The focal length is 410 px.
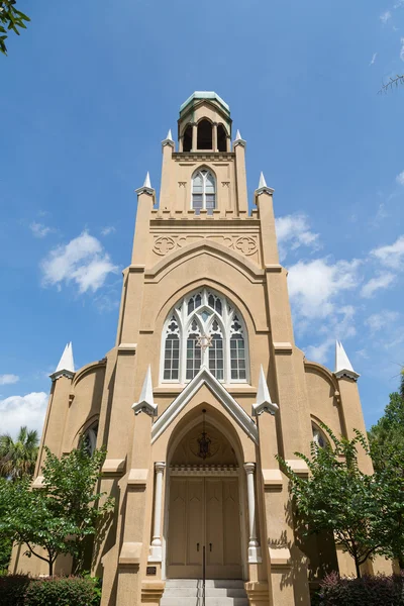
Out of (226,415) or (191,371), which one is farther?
(191,371)

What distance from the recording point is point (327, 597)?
9023mm

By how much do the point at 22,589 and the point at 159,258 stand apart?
11595mm

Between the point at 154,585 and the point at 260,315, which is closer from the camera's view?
the point at 154,585

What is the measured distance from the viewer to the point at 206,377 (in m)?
12.4

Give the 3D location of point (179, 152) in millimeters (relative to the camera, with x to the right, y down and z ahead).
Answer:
(-1203, -7990, 21906)

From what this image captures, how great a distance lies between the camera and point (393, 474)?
10305 mm

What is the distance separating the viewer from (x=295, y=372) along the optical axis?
14.4 metres

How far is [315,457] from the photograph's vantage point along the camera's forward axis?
38.4ft

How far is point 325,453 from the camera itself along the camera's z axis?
36.7ft

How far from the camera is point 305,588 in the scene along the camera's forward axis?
32.0 ft

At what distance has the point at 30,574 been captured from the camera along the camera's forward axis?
12.2m

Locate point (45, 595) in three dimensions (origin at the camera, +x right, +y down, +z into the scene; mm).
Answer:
(-3602, 6749, 9555)

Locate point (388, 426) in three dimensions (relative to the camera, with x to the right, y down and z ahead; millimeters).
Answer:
(14813, 9835, 32906)

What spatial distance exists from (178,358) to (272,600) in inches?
307

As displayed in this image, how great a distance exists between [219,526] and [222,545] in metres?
0.53

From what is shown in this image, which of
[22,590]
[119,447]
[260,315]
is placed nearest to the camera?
[22,590]

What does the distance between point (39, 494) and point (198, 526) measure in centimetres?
507

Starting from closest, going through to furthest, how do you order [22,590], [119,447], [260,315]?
1. [22,590]
2. [119,447]
3. [260,315]

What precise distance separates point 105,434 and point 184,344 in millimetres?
4074

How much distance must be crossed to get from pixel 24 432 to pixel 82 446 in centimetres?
1254

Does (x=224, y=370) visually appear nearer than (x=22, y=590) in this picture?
No

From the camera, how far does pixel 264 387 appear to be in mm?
11758
